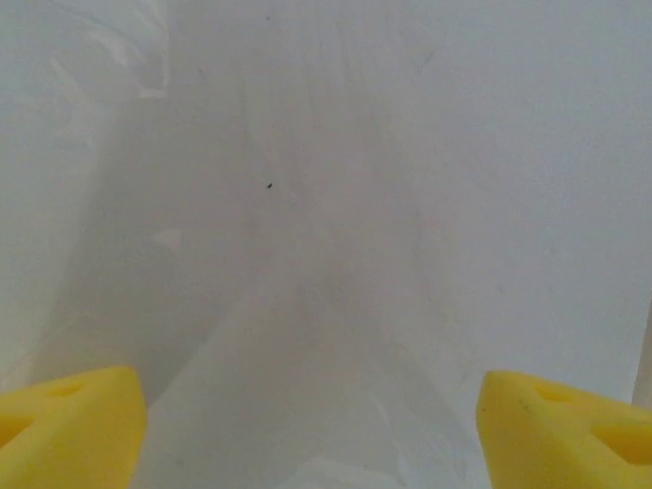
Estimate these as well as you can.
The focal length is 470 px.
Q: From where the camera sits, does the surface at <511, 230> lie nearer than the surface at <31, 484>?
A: no
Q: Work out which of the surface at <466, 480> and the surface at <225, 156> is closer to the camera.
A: the surface at <225, 156>
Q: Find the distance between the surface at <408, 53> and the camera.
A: 12.0 centimeters
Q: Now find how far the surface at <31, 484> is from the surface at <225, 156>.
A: 6.6 centimeters
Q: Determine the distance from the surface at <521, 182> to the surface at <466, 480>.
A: 8.5 centimeters
